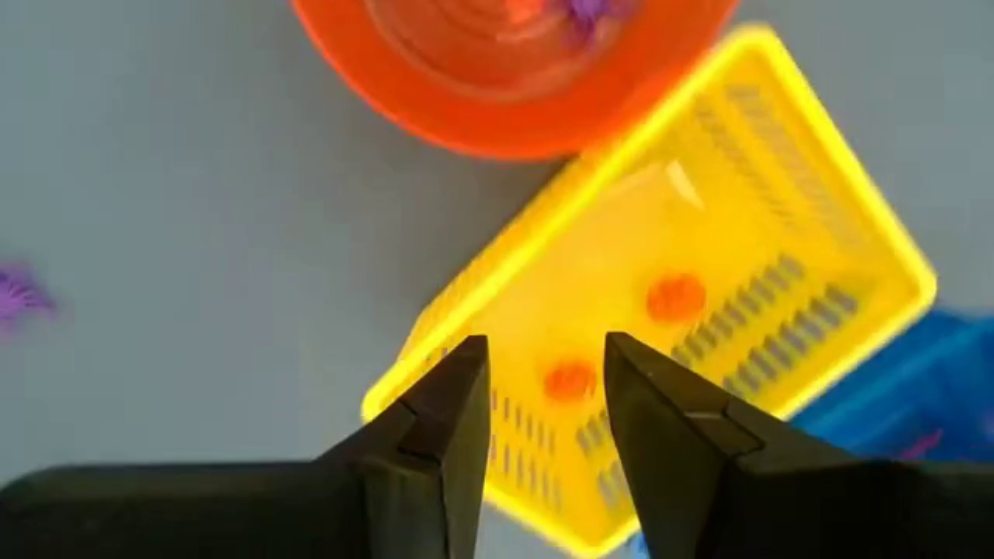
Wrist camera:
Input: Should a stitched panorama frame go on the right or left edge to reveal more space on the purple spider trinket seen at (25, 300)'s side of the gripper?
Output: left
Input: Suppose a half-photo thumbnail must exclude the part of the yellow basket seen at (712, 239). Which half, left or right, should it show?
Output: left
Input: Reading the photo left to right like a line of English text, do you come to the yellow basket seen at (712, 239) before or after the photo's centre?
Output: after
